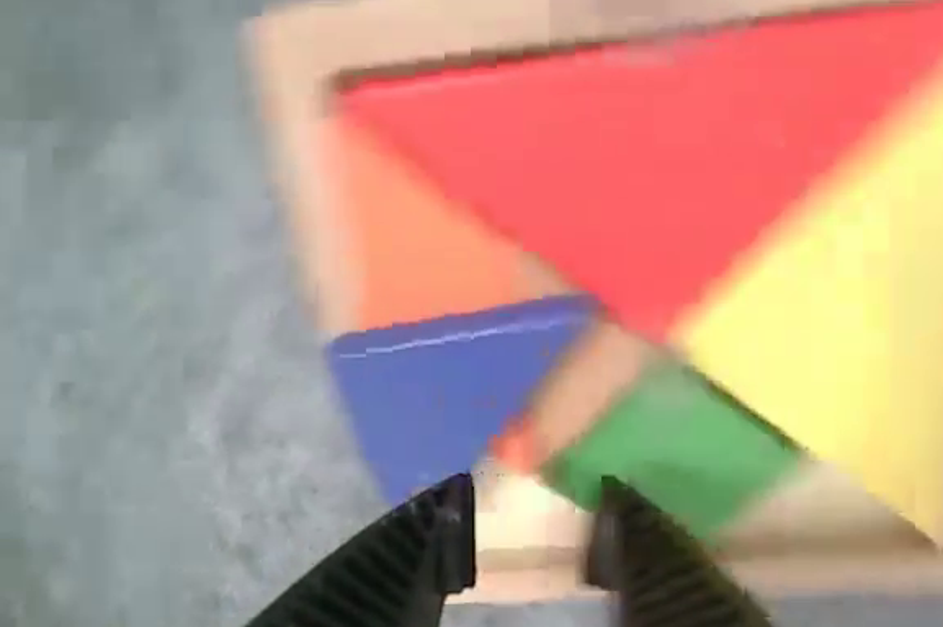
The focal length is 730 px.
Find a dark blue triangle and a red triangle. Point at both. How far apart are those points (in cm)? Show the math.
Dark blue triangle: at (430, 389), depth ≈ 13.8 cm
Red triangle: at (633, 162), depth ≈ 11.5 cm
Gap in the image plane ≈ 5.0 cm
Depth gap = 13.8 − 11.5 = 2.3 cm
Distance = √(gap in the image plane² + depth gap²) = √(5.0² + 2.3²) = 5.5 cm
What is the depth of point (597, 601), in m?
0.173
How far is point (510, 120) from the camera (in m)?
0.114
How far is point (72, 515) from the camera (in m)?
0.175
